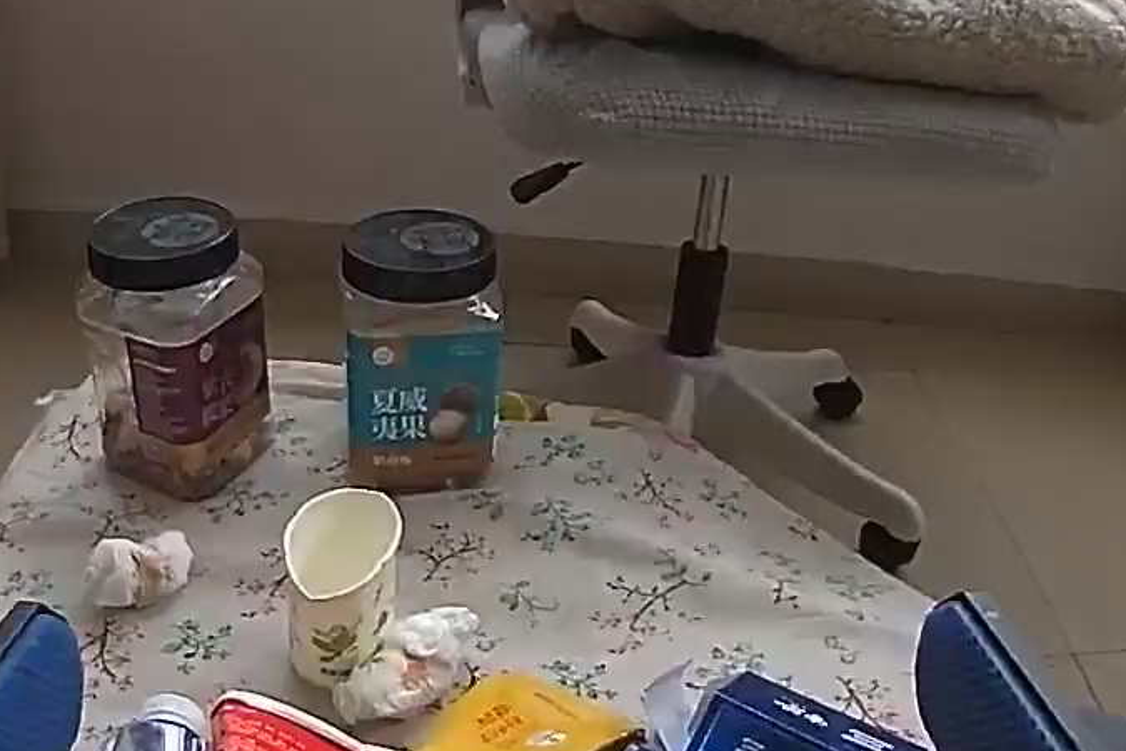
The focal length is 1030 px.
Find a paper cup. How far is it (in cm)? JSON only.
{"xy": [339, 543], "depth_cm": 49.0}
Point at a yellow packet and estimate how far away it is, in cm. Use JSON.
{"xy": [534, 731], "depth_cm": 43.9}
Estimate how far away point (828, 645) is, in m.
0.536
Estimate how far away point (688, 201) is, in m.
1.504
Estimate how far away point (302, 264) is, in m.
1.549
